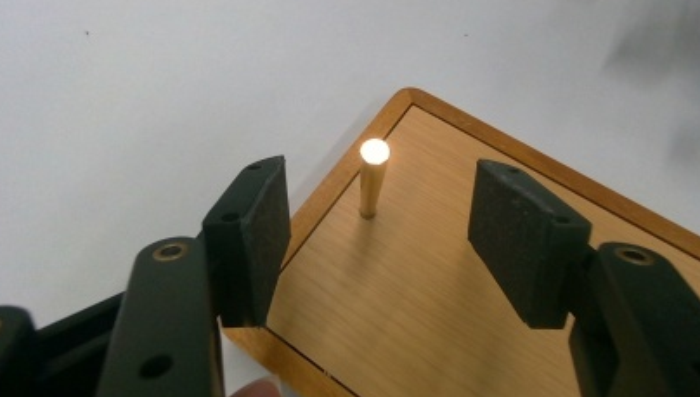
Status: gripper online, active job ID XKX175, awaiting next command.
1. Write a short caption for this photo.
Gripper poised over a peg on a wooden board
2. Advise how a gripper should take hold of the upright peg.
Close gently around its sides.
3. Does the board seen at (439, 274) appear deeper in the image than the point at (330, 45)? Reply YES or NO.
NO.
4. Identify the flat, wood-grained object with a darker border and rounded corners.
It is a wooden board with a darker wooden rim.
5. What's the range from the camera to the short brass peg seen at (375, 177)? Roughly is fine. Spell it out.
Eleven centimetres.
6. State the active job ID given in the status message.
The active job ID is XKX175.
